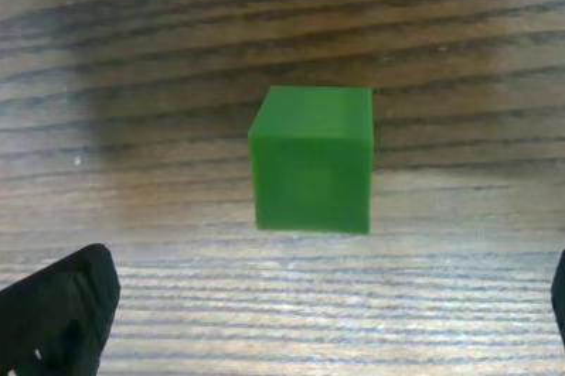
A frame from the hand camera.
Gripper-to-green cube alignment offset, please. Use m. Roughly is fine. Return JSON. Count right and up as positive. Answer: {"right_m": -0.01, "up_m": 0.02}
Please estimate how far the green cube lies ahead of the gripper tips along its pointing axis. Use m. Roughly is fine. Return JSON. Answer: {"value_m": 0.01}
